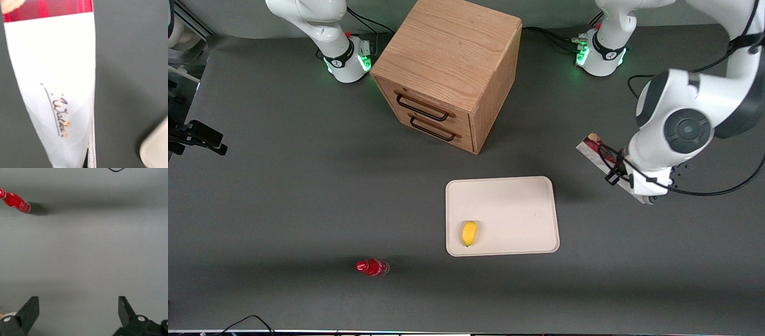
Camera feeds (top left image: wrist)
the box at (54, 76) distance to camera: 0.090 m.
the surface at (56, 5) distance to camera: 0.084 m.
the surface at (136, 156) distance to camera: 0.428 m.
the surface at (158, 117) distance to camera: 0.406 m.
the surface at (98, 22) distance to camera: 0.398 m.
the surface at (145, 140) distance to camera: 0.415 m.
